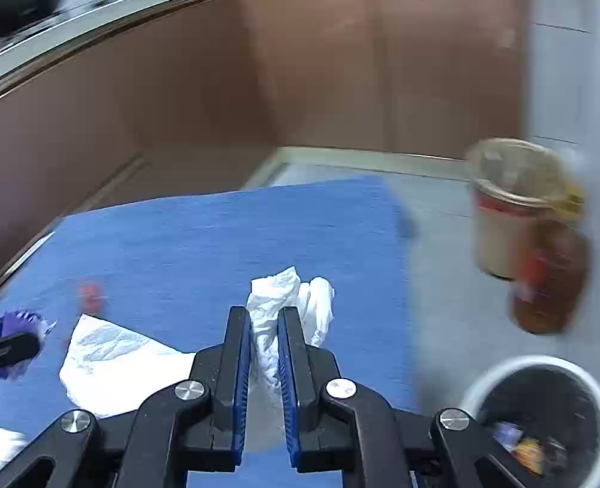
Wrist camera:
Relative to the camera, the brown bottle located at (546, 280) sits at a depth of 63.5 centimetres.
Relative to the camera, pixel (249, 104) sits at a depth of 119.3 centimetres.
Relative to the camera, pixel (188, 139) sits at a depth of 97.9 centimetres.
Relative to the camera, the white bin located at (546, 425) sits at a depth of 44.8 centimetres.
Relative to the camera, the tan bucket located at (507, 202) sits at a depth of 69.7 centimetres.
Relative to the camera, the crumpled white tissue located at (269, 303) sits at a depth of 14.5 centimetres.
